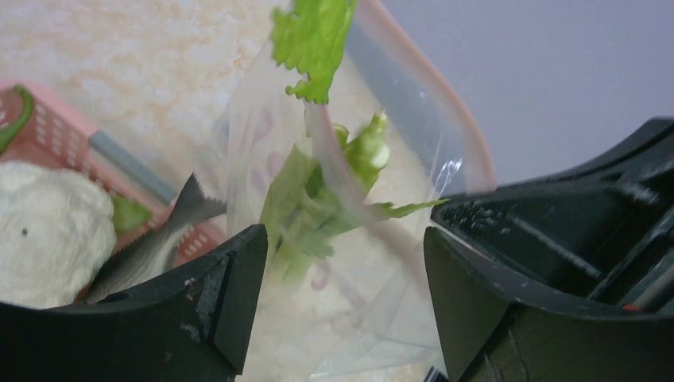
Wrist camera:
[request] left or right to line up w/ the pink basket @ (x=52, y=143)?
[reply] I'm going with left.
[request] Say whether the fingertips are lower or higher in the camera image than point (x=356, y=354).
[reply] In the camera image, the fingertips appear higher than point (x=356, y=354).
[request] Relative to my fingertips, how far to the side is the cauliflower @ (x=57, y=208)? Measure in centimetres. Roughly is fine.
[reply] 20 centimetres left or so.
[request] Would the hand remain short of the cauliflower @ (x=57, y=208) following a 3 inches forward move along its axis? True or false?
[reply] False.
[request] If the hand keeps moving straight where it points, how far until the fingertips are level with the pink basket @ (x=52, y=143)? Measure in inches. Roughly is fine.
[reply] It's 6 inches.
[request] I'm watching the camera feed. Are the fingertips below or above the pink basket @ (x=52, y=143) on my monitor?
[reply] In the frame, the fingertips are below the pink basket @ (x=52, y=143).
